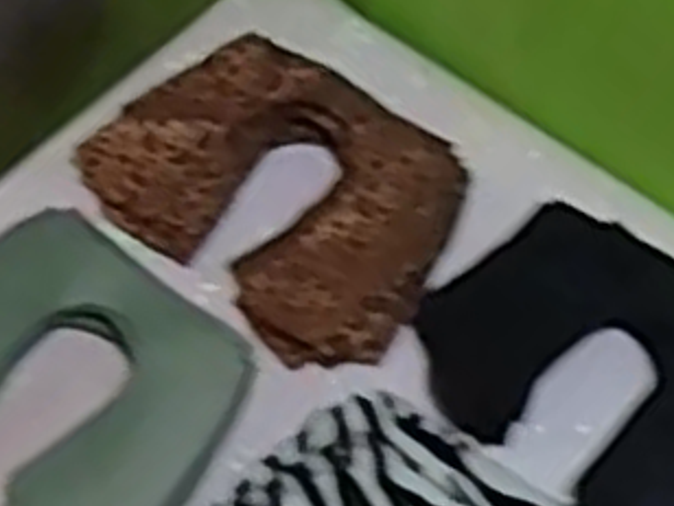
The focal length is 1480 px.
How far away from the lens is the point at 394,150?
0.739 meters

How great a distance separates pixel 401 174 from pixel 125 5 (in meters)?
0.324

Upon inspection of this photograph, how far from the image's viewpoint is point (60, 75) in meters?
1.033

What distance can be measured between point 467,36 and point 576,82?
0.227ft

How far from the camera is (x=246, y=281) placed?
708mm

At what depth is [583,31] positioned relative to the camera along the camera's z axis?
0.729 metres

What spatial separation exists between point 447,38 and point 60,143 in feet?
0.699

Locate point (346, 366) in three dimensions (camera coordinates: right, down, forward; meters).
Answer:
(0.005, 0.053, 0.693)

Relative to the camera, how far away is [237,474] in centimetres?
64.9

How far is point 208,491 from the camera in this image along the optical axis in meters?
0.644

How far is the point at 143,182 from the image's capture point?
719 millimetres

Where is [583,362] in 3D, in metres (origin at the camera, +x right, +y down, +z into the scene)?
(0.115, 0.051, 0.693)

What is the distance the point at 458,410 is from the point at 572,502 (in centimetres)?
7.1

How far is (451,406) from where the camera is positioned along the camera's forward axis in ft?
2.274

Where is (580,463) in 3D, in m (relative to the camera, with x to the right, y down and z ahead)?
(0.110, 0.095, 0.666)

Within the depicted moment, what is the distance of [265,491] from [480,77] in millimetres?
272

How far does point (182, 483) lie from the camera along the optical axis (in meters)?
0.639
